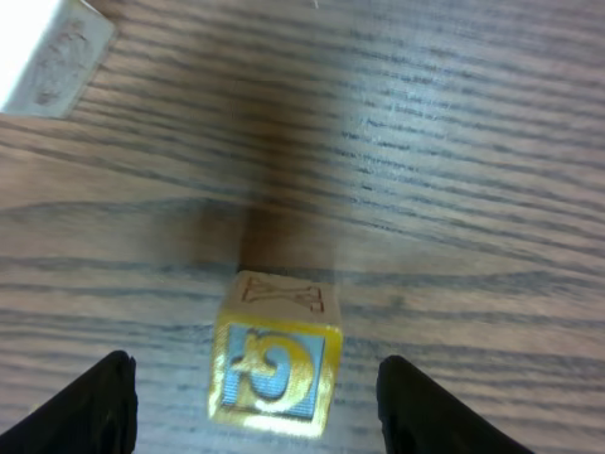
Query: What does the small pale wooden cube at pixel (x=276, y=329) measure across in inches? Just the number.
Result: 1.1
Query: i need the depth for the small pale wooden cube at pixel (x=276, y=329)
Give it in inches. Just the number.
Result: 3.7
